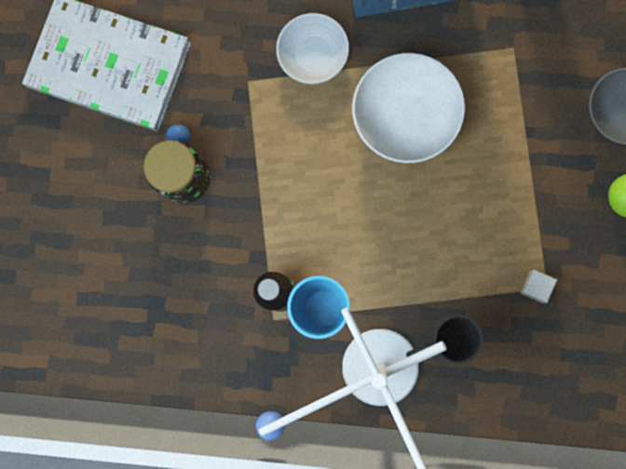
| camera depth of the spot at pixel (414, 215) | 1.49 m. |
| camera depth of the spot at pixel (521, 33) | 1.51 m. |
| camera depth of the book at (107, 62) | 1.53 m. |
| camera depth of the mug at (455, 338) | 1.34 m. |
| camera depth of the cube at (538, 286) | 1.42 m. |
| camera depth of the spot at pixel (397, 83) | 1.50 m. |
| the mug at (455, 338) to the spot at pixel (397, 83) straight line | 0.44 m. |
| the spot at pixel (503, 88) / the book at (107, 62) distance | 0.66 m. |
